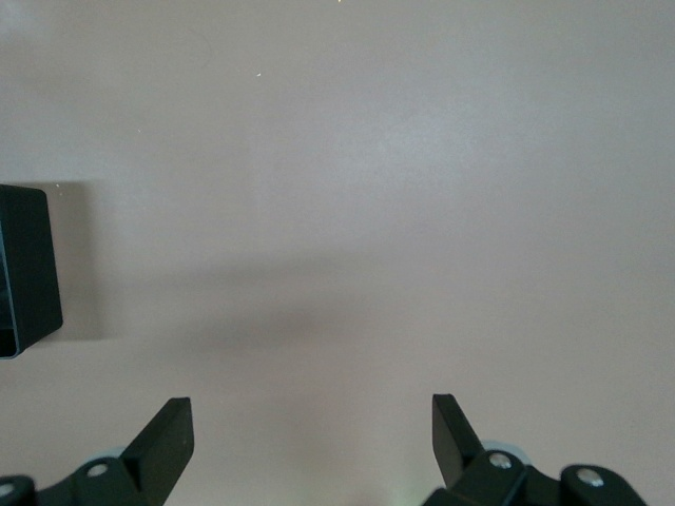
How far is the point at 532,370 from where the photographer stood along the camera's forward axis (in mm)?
643

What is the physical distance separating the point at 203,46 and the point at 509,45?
17.21 inches

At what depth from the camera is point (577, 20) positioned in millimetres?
563

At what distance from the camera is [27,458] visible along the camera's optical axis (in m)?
0.690

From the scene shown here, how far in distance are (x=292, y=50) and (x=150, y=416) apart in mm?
621

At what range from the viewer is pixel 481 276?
623 millimetres

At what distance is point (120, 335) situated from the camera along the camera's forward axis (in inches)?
25.72

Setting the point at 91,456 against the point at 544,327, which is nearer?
the point at 544,327

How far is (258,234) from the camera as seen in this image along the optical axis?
2.043 ft

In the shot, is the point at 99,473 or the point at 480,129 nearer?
the point at 99,473

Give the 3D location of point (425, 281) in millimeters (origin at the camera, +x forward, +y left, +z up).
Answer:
(627, -131, -42)

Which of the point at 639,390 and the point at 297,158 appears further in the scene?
the point at 639,390

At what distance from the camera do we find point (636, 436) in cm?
65.5

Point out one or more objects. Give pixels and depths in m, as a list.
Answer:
- box [26,270]: 0.561 m

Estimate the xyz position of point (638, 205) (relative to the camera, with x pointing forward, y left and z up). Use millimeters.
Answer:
(599, -443, 74)

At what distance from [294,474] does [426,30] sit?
28.55 inches

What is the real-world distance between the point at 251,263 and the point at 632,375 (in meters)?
0.625

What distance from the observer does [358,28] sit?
57.4cm
